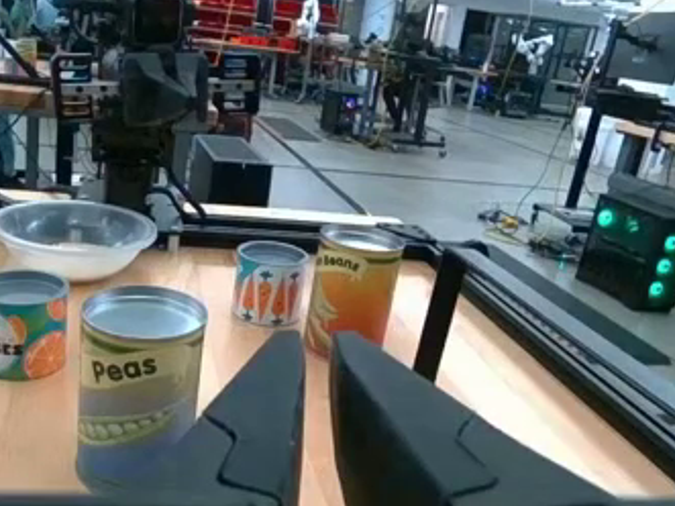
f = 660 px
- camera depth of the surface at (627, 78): 371.7 cm
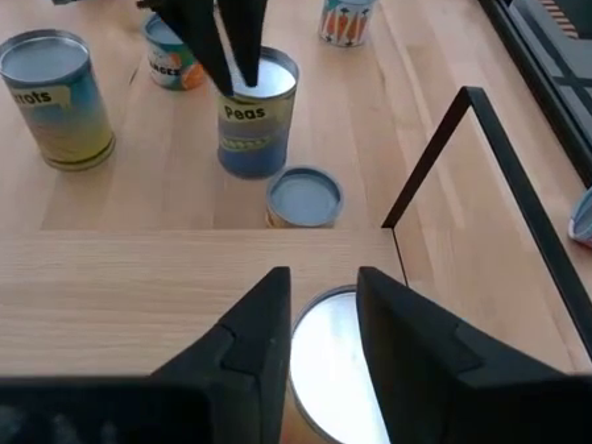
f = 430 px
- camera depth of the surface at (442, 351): 6.5 cm
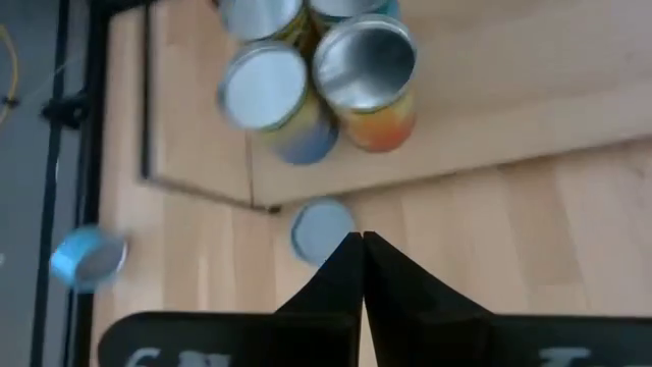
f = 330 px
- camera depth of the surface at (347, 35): 21.8 cm
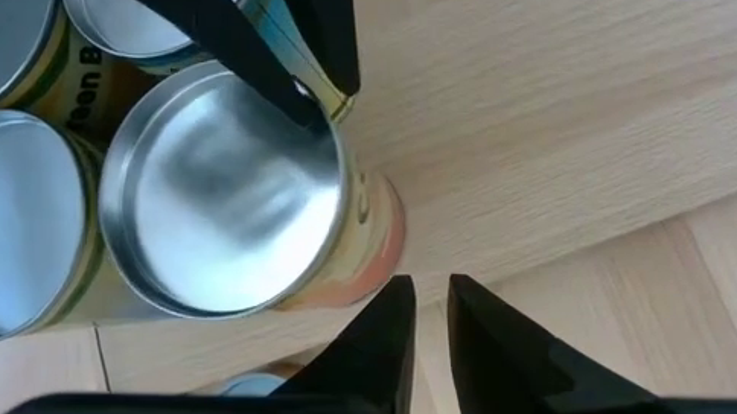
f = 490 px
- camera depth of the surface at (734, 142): 18.6 cm
